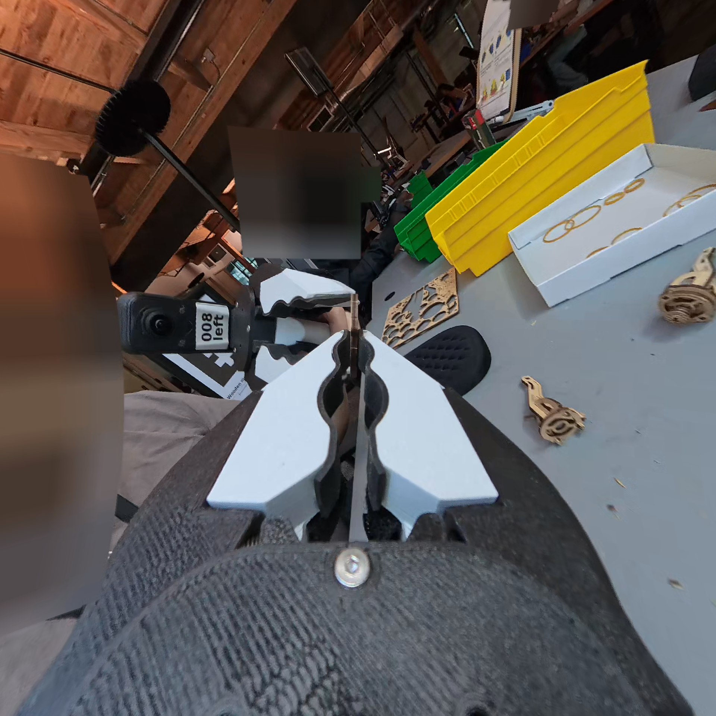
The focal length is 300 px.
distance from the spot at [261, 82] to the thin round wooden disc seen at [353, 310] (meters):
5.7
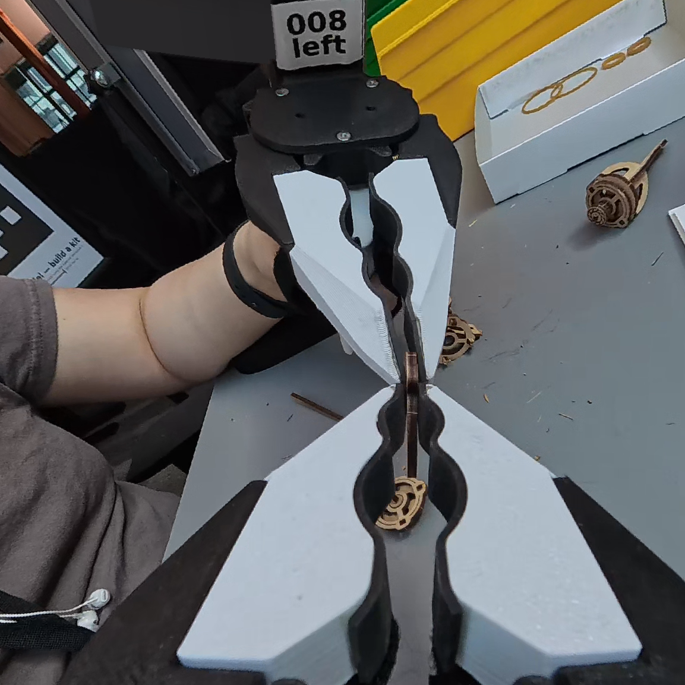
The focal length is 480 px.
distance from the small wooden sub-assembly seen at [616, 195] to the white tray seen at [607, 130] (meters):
0.1
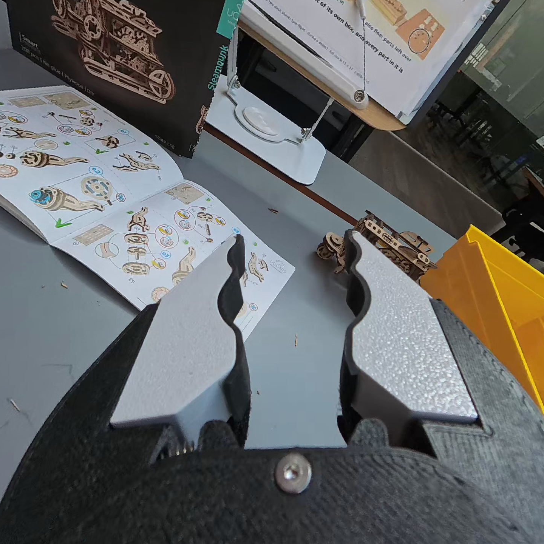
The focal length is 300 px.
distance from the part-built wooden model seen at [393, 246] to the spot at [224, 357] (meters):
0.3
